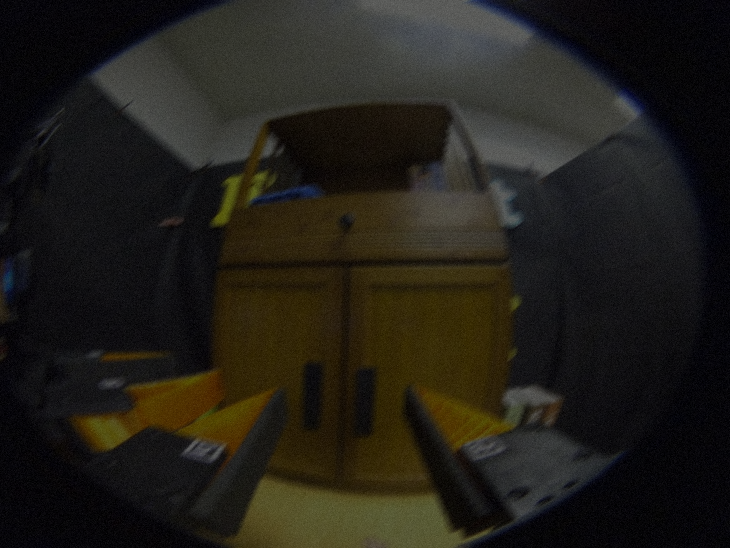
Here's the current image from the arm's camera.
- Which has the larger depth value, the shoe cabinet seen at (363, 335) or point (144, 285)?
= point (144, 285)
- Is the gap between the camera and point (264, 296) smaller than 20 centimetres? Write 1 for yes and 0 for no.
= 0
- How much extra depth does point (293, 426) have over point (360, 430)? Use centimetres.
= 4.8
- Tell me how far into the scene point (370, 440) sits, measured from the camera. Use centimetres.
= 34.1
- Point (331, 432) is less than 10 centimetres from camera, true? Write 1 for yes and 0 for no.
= 0
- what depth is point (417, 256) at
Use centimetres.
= 39.5
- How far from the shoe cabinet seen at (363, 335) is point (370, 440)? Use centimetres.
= 22.8
